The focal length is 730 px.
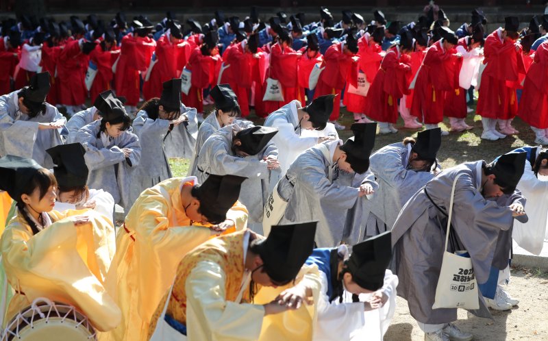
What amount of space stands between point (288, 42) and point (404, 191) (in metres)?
7.82

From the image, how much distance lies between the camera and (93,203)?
213 inches

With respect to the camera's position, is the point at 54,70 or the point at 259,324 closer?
the point at 259,324

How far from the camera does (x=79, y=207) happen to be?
5344 mm

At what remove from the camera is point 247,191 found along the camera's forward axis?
6.86 metres

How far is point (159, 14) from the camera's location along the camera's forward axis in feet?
76.2

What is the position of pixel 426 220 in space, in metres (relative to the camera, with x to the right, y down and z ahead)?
(1.13, 0.37, 5.44)

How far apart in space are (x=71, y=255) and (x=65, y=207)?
979 millimetres

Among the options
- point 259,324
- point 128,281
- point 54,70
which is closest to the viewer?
point 259,324

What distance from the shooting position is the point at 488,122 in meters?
11.9

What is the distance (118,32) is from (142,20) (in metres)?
0.63

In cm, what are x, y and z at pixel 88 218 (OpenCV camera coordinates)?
(-117, 30, 460)

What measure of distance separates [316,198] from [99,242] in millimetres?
1834

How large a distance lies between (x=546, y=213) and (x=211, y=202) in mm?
3671

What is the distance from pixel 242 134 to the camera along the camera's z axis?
6.49 m

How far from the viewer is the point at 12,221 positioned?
14.5 ft

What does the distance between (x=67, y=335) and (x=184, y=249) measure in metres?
0.86

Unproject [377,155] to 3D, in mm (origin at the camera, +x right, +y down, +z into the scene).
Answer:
(910, -135, 6422)

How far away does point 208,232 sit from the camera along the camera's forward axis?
4.50 meters

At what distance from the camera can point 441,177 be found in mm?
5301

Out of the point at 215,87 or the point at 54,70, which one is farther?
the point at 54,70

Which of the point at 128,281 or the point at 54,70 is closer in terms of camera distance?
the point at 128,281

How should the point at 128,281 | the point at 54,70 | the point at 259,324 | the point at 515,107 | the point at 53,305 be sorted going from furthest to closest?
the point at 54,70 > the point at 515,107 > the point at 128,281 > the point at 53,305 > the point at 259,324
